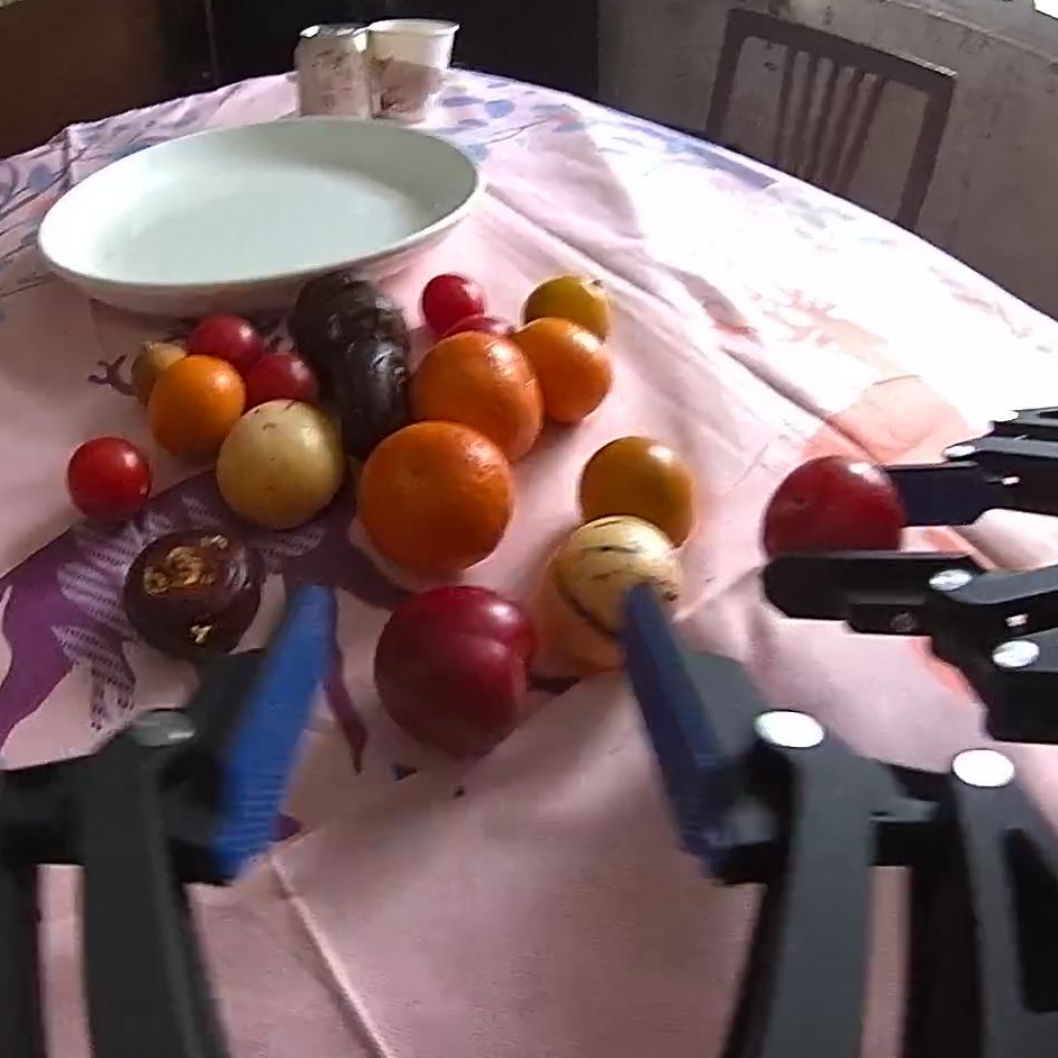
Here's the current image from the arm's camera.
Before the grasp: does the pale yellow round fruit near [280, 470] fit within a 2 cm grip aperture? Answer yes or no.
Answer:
No
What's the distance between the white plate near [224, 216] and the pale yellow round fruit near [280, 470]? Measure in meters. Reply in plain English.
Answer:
In the real scene, the white plate near [224, 216] and the pale yellow round fruit near [280, 470] are separated by 0.253 m, point to point.
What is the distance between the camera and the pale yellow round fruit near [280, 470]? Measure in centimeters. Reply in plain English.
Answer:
The distance between the lens and the pale yellow round fruit near [280, 470] is 20.6 cm.
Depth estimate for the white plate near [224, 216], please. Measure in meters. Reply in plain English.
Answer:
Along the camera's viewing axis, the white plate near [224, 216] is 0.392 m out.
